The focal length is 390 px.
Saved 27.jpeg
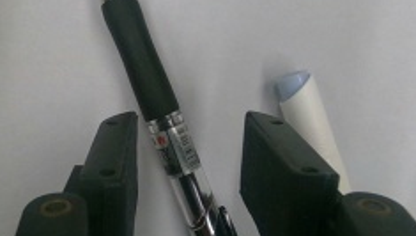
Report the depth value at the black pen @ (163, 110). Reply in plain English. Maybe 11.8 centimetres.
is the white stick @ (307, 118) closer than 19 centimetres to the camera Yes.
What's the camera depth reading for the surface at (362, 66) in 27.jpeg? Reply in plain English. 14.3 centimetres, roughly.
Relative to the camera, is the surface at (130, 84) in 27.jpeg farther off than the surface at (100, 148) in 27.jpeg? Yes.
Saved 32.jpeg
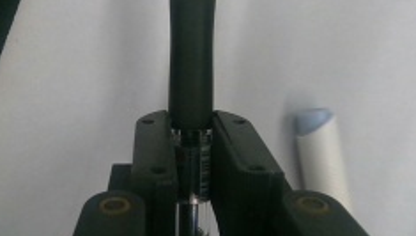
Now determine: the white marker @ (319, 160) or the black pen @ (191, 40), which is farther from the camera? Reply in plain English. I'd go with the white marker.
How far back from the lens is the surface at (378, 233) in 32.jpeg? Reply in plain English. That's 15.1 centimetres.
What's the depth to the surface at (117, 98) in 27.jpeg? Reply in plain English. About 12.4 centimetres.
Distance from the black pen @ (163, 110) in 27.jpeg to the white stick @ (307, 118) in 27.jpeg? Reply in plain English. 4.5 centimetres or so.
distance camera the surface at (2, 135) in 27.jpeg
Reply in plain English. I'd estimate 11.6 centimetres.
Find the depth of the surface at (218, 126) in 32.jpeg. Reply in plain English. It's about 9.5 centimetres away.
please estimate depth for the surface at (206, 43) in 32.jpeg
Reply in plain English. The surface at (206, 43) in 32.jpeg sits about 9.5 centimetres away.
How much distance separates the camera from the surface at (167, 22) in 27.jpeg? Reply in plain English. Depth: 12.5 centimetres.
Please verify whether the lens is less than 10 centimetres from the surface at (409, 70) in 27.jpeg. No.
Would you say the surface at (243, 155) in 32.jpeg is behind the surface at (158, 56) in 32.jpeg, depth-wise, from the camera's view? No.
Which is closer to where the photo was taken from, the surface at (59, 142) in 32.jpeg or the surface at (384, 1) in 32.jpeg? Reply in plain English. The surface at (59, 142) in 32.jpeg.
